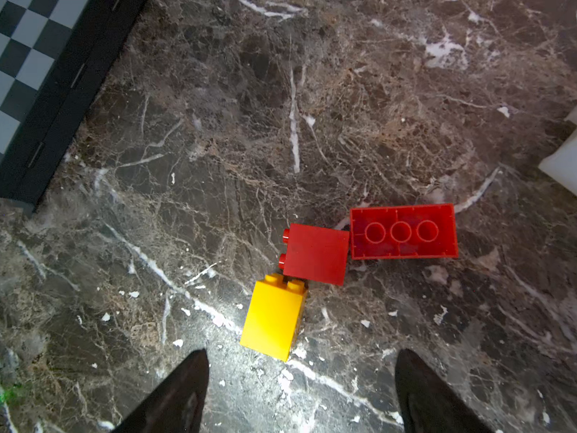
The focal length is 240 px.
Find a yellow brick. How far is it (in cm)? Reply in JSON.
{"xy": [274, 313], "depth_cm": 15.2}
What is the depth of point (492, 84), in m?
0.18
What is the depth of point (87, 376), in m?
0.20
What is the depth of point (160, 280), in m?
0.20
